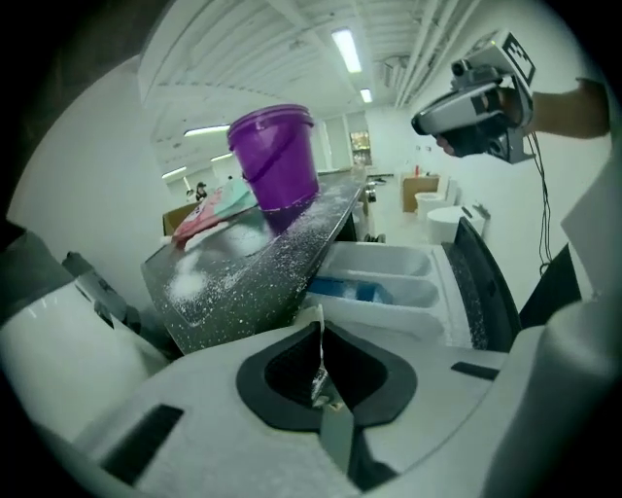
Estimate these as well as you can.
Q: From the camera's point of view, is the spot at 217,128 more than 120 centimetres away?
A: Yes
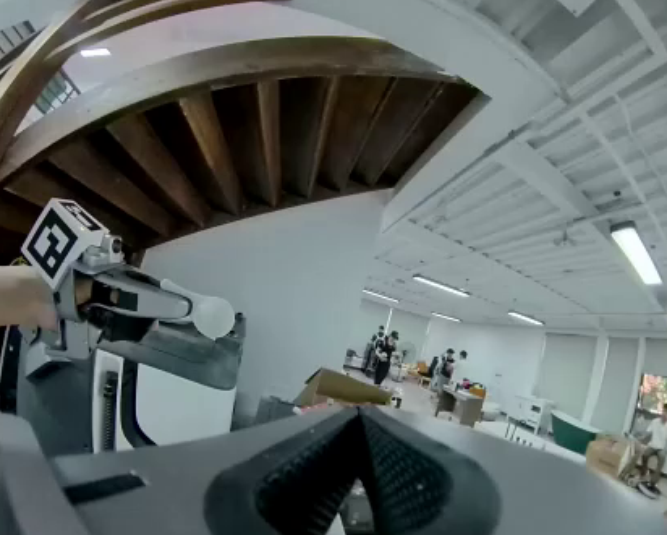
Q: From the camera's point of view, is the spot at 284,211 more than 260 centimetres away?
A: No
